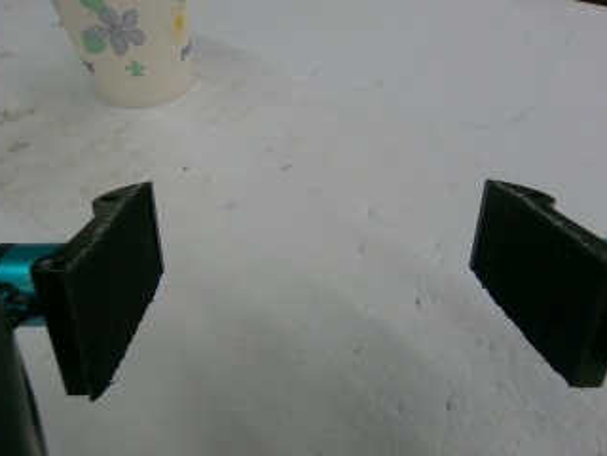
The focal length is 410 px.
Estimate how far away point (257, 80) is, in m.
0.231
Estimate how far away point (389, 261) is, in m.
0.147
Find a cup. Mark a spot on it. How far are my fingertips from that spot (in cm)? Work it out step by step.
Where the fingertips would meet: at (316, 251), depth ≈ 11.2 cm
Cup: at (129, 33), depth ≈ 18.2 cm
Forward = object depth − fingertip depth = 18.2 − 11.2 = 7.0 cm
Right of the fingertips ≈ -7.7 cm
Down from the fingertips ≈ -9.3 cm
Total distance = √(forward² + right² + down²) = √(7.0² + (-7.7)² + (-9.3)²) = 14.0 cm
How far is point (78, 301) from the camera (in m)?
0.069
